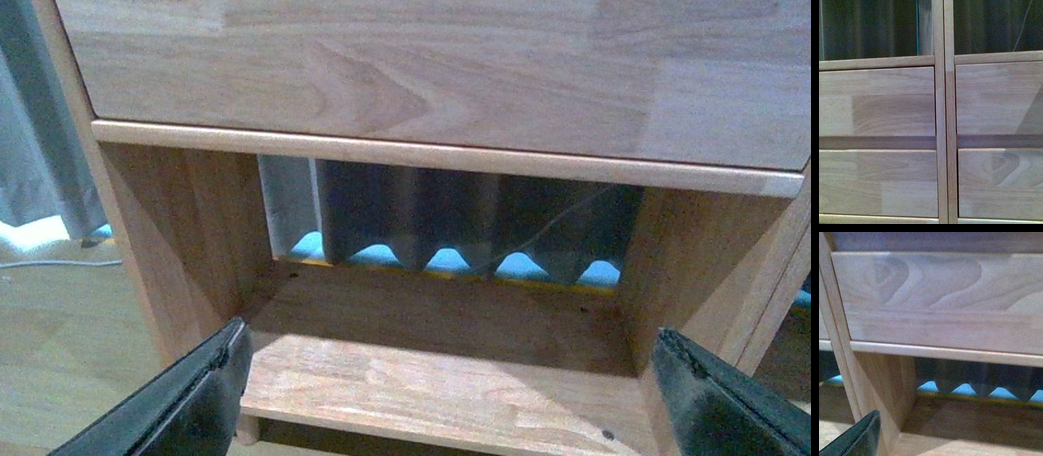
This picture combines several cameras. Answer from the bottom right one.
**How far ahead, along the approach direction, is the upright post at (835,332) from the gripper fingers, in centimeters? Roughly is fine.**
27 cm.

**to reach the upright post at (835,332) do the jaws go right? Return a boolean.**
False

